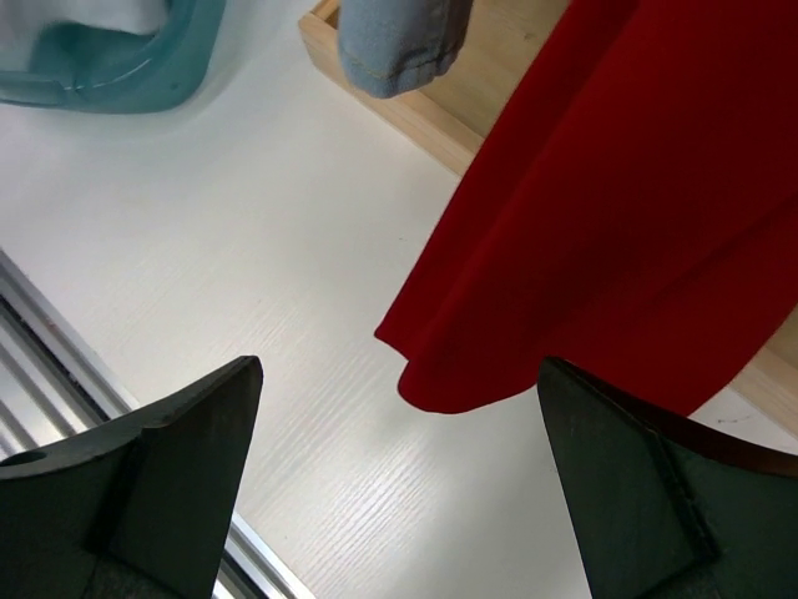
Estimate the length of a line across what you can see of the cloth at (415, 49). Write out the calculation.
True size ≈ 4.3 cm
Opposite edges: (339, 49), (459, 49)
Size in the image = 459 - 339 = 120 px
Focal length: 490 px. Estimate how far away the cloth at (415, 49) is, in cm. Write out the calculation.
Depth = focal length * true size / size in the image = 490 * 4.3 / 120 = 17.6 cm
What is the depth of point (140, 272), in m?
0.418
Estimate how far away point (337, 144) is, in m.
0.425
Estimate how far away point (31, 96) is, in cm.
37.9
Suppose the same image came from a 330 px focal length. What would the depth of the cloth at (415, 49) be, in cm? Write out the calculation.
Depth = focal length * true size / size in the image = 330 * 4.3 / 120 = 11.8 cm
